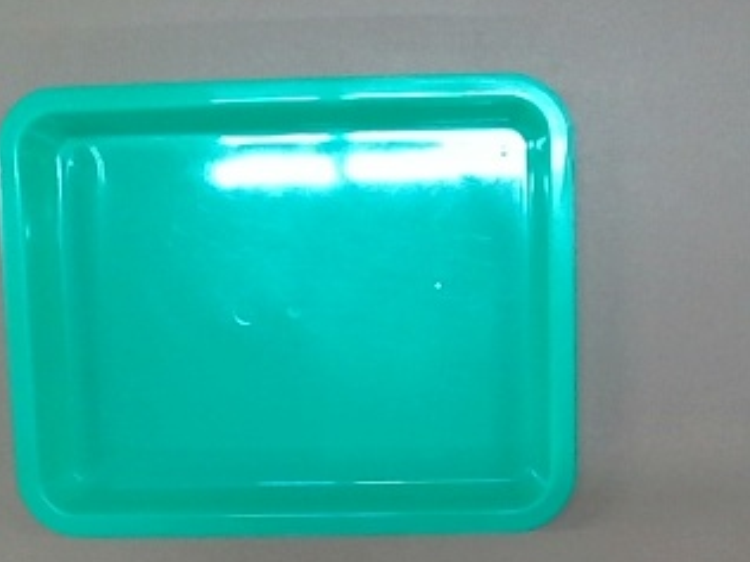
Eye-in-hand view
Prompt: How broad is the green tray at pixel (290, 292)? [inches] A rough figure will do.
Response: 13 inches

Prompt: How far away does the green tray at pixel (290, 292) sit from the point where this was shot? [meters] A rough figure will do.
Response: 0.56 meters

